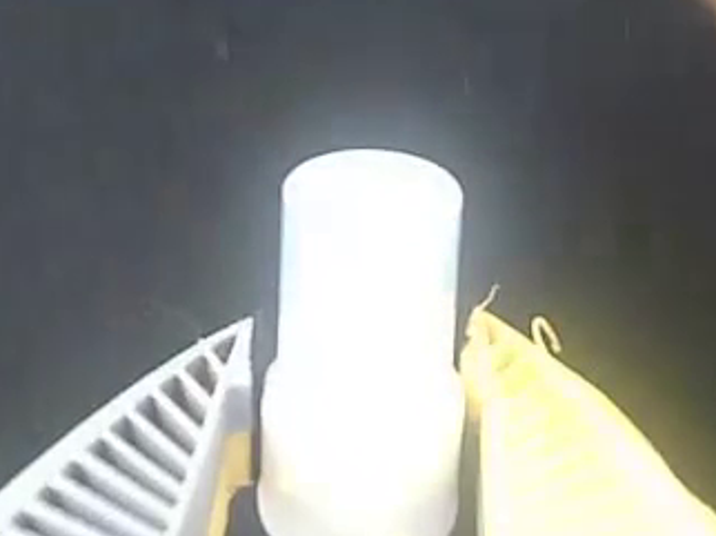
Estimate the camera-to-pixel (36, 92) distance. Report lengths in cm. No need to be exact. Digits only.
31
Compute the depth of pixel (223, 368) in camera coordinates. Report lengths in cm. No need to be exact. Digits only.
12
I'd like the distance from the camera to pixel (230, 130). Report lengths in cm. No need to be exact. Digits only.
30
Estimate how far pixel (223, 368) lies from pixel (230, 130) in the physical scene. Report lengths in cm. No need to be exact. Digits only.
19
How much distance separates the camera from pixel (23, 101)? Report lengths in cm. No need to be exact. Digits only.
31
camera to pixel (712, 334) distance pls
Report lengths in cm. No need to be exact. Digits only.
26
